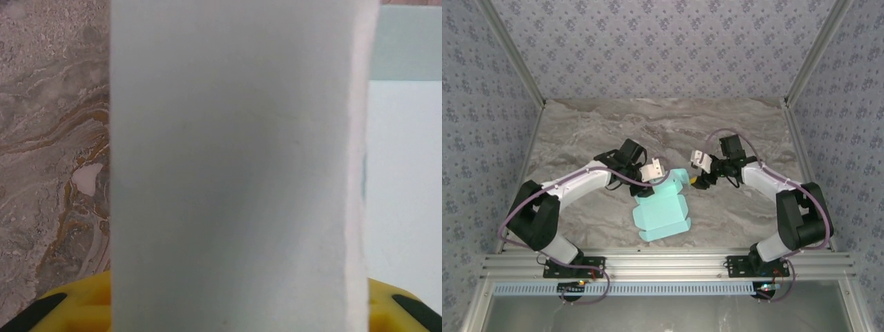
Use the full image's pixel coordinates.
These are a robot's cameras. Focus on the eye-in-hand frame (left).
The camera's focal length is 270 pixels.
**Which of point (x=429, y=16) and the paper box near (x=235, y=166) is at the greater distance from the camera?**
point (x=429, y=16)

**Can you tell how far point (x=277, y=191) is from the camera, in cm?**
about 4.0 centimeters

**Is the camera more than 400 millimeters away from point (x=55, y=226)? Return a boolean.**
false

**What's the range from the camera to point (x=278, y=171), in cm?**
about 4.0 centimeters

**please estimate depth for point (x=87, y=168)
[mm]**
about 175 millimeters

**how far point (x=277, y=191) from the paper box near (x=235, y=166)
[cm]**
about 0.7 centimeters

